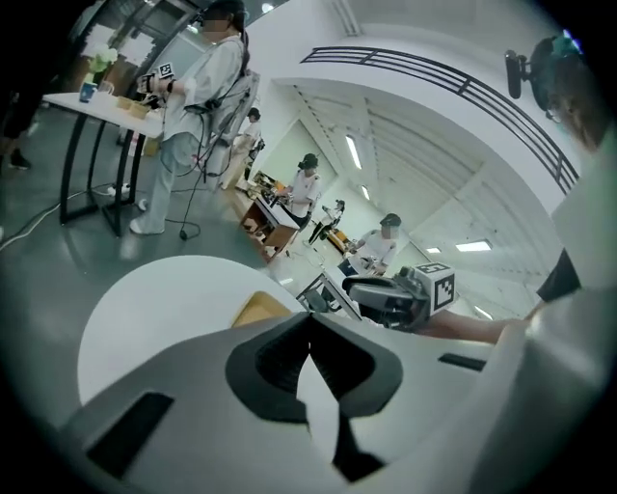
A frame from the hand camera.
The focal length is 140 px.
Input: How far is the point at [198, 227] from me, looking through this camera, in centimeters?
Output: 130.4 cm.
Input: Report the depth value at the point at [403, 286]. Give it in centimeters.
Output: 23.4 cm.
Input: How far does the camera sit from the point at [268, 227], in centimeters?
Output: 189.2 cm.
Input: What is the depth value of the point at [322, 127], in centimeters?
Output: 361.3 cm.
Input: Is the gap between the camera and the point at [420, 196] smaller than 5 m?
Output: Yes.
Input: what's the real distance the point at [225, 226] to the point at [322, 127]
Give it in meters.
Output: 4.033 m.
